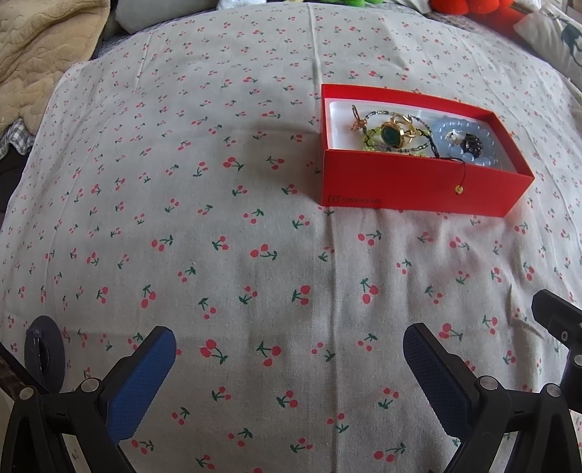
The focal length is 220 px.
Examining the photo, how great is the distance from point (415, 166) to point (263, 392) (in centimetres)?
17.2

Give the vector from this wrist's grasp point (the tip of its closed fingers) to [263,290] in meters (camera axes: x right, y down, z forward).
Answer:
(-0.018, -0.004, 0.045)

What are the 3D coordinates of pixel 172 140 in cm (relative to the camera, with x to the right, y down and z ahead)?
(-12.5, -10.9, 24.8)

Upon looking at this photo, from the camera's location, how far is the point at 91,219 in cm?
21.4

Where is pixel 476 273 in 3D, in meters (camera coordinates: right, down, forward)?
(0.144, 0.023, 0.172)

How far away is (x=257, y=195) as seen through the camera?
0.681ft

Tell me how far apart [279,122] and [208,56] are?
22.9cm

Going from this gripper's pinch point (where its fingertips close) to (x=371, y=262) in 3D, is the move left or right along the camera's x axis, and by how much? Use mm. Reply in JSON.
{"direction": "right", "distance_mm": 57}

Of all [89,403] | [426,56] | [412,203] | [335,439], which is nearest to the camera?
[89,403]

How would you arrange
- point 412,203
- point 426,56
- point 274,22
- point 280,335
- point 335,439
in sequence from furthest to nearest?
point 274,22, point 426,56, point 412,203, point 280,335, point 335,439

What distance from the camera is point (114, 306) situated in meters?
0.17

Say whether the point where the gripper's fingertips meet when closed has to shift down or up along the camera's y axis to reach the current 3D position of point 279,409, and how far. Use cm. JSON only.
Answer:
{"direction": "down", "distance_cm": 6.2}

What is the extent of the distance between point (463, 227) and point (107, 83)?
2.013ft

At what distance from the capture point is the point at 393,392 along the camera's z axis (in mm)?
134

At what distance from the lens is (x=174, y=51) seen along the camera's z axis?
343 millimetres

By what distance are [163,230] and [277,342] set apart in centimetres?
12.6

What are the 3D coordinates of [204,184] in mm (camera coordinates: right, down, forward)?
(-73, -51, 215)

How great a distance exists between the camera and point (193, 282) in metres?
0.18

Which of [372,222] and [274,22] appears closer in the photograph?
[372,222]

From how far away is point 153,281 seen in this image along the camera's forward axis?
18.0 cm

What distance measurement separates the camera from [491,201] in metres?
0.18

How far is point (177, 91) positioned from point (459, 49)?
493 mm

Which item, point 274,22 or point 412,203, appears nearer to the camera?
point 412,203

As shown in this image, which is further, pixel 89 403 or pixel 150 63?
pixel 150 63

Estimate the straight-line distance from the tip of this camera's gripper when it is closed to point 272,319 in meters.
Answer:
0.04

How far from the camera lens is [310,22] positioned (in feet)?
1.11

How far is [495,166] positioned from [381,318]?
0.17 metres
